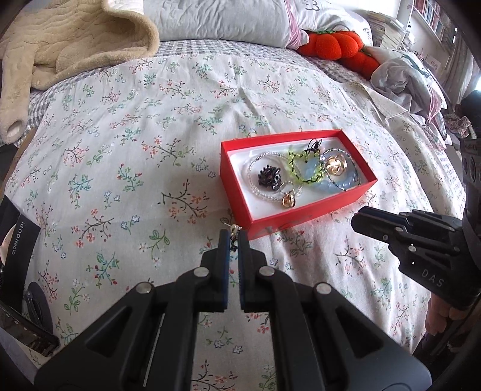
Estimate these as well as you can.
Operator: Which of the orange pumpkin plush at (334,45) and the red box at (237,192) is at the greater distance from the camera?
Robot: orange pumpkin plush
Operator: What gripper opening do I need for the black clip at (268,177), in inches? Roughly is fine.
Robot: 1
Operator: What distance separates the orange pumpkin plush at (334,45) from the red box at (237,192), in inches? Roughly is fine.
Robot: 33
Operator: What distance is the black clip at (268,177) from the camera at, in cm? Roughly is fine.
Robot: 18
